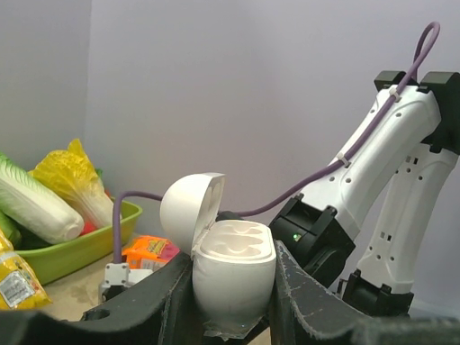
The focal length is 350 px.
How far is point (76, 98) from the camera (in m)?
0.876
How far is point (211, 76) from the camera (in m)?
0.801
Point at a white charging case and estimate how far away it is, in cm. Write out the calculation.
Location: (231, 252)
Edge pixels: (193, 175), (255, 323)
Size in pixels = sqrt((255 - 193)**2 + (323 - 175)**2) = 160 px
Actual size ~ 5.3 cm
Distance = focal length * actual size / size in pixels = 350 * 5.3 / 160 = 11.6 cm
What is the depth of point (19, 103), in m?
0.738
